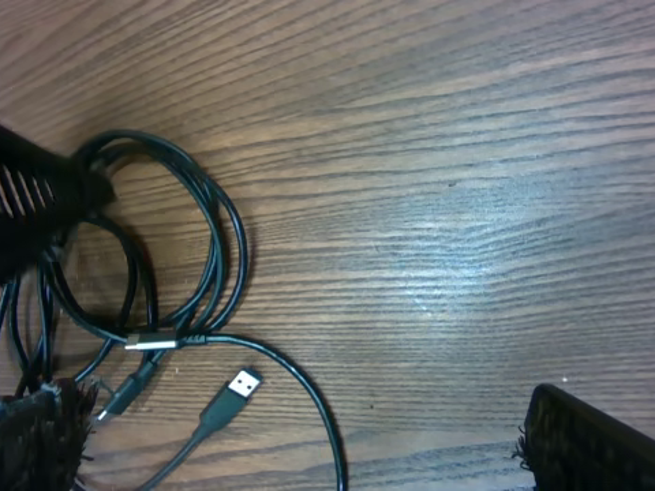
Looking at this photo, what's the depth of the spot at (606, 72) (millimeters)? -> 194 millimeters.
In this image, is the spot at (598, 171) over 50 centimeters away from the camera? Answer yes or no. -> No.
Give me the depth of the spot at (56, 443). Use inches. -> 3.0 inches.
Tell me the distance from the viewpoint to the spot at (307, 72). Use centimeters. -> 24.2 centimeters.
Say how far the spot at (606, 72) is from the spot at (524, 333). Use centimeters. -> 11.9 centimeters.
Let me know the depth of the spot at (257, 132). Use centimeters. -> 24.8 centimeters.
